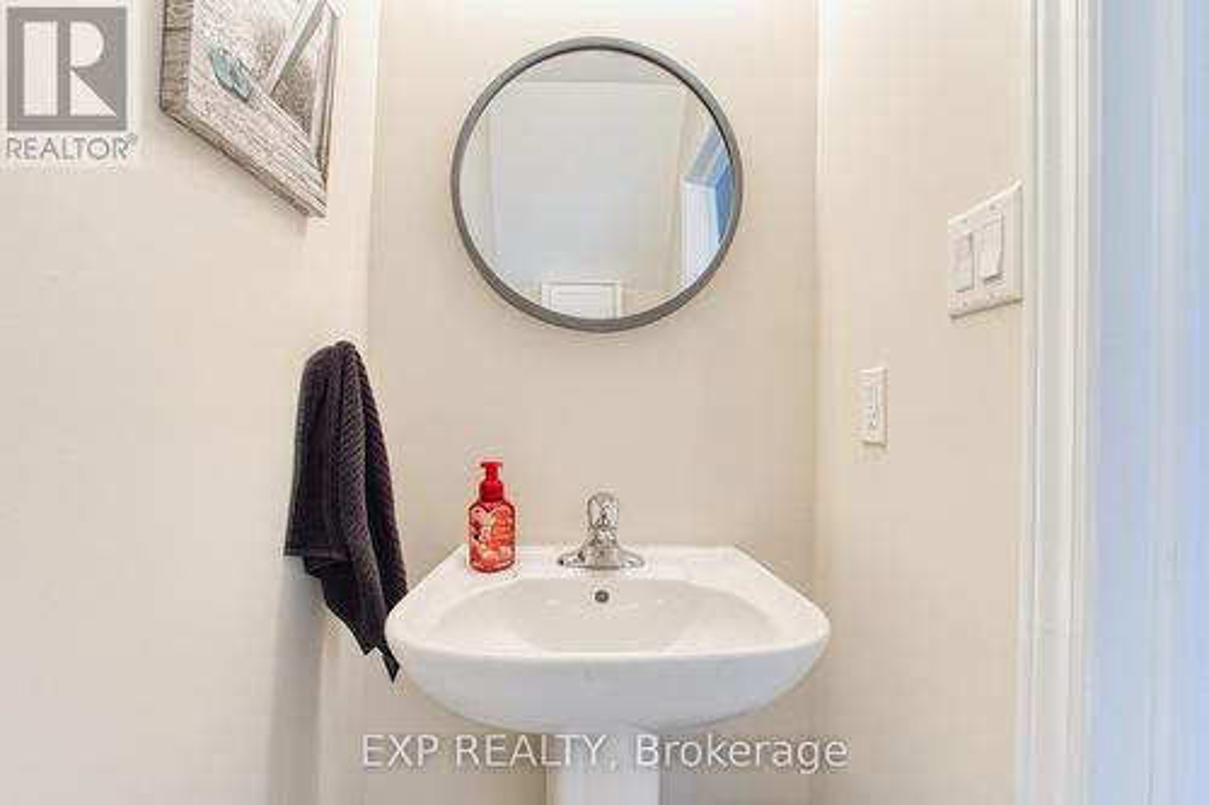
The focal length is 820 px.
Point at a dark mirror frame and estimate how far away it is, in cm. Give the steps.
Pixel: (475, 122)
Edges: (596, 37), (598, 332)
Size in the image = √((598 - 596)² + (332 - 37)²) = 295 px
Physical size ≈ 49.4 cm
Distance = focal length · physical size / size in the image = 820 · 49.4 / 295 = 137.3 cm
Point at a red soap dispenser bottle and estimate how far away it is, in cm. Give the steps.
Pixel: (492, 525)
Edges: (492, 462), (492, 571)
Size in the image = 571 - 462 = 109 px
Physical size ≈ 16.5 cm
Distance = focal length · physical size / size in the image = 820 · 16.5 / 109 = 124.1 cm
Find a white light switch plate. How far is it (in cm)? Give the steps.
Pixel: (985, 255)
Edges: (965, 315), (1014, 187)
Size in the image = √((1014 - 965)² + (315 - 187)²) = 137 px
Physical size ≈ 14.2 cm
Distance = focal length · physical size / size in the image = 820 · 14.2 / 137 = 85.0 cm
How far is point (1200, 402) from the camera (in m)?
0.71
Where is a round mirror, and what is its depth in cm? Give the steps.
Pixel: (598, 184)
Edges: (535, 54), (658, 317)
Size in the image = √((658 - 535)² + (317 - 54)²) = 290 px
Physical size ≈ 49.0 cm
Distance = focal length · physical size / size in the image = 820 · 49.0 / 290 = 138.6 cm
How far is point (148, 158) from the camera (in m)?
0.81
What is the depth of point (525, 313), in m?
1.37
